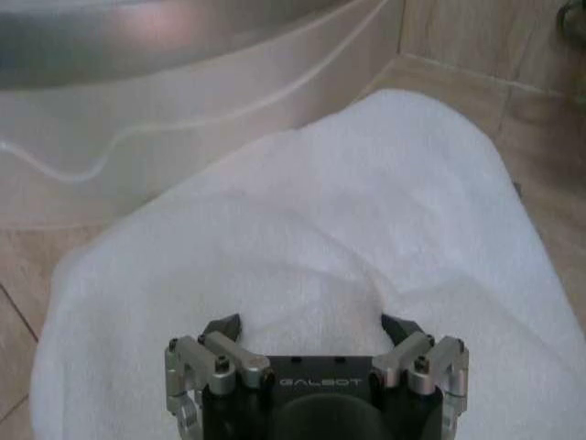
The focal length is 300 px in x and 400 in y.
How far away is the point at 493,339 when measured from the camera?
21.9 cm

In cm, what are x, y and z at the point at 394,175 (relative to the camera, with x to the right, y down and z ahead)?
(10.8, -4.0, 32.9)

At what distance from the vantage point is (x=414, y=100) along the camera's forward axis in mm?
352

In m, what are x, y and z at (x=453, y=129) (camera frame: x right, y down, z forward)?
(0.172, -0.077, 0.323)

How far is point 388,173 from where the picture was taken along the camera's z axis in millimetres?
331

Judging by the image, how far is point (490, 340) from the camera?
21.8 centimetres

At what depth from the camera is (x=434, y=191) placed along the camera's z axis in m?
0.307

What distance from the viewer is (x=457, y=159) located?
312 mm

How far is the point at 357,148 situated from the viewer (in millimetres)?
356

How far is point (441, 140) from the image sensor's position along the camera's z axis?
32.5 centimetres

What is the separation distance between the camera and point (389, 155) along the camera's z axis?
34.1 centimetres

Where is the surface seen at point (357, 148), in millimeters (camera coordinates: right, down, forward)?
(73, -67, 356)
